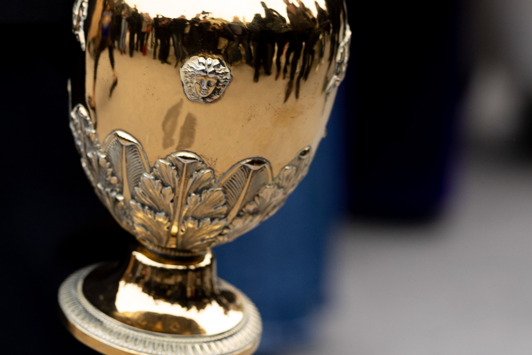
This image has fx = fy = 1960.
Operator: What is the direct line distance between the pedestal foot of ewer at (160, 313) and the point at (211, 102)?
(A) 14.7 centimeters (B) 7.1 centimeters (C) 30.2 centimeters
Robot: (A)
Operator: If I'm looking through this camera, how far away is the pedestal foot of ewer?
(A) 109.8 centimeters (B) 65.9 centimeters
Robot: (A)
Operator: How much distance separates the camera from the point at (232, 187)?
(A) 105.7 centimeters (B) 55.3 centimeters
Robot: (A)
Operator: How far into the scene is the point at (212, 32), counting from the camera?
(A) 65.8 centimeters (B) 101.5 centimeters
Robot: (B)
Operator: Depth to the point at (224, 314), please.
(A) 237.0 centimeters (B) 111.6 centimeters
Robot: (B)
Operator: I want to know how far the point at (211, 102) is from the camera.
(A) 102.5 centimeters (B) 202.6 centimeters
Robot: (A)
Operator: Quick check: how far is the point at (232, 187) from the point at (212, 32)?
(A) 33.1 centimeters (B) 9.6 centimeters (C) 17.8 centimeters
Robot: (B)
